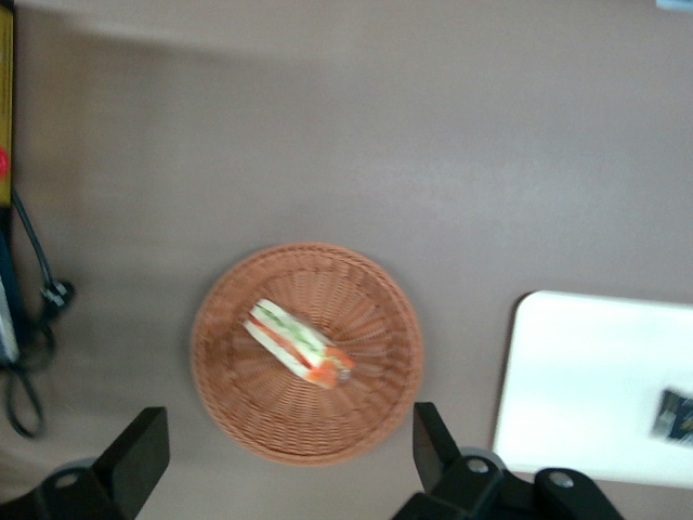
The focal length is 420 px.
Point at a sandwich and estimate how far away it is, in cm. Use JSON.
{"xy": [299, 345], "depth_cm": 48.4}
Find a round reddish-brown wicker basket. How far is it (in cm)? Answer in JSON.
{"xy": [226, 400], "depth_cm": 55.5}
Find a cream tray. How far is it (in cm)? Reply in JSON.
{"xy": [584, 389], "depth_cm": 60.0}
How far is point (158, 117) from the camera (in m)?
0.550
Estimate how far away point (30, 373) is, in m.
0.580
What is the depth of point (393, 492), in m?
0.614
